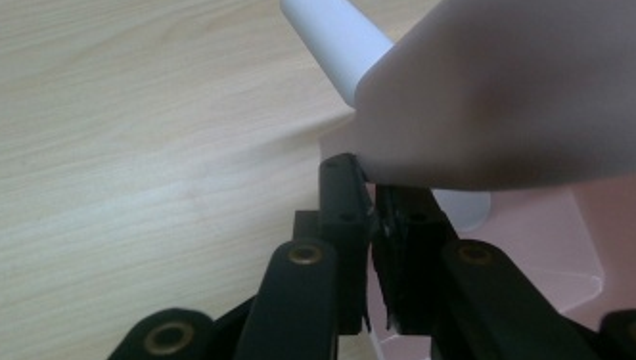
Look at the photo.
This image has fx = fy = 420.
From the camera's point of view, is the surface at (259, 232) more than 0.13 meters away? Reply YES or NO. YES
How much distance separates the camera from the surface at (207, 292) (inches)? 11.7 inches
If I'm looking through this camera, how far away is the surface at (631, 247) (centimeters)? 30.4 centimeters
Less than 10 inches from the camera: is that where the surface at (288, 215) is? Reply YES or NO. NO
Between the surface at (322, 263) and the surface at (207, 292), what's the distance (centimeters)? 24.8 centimeters
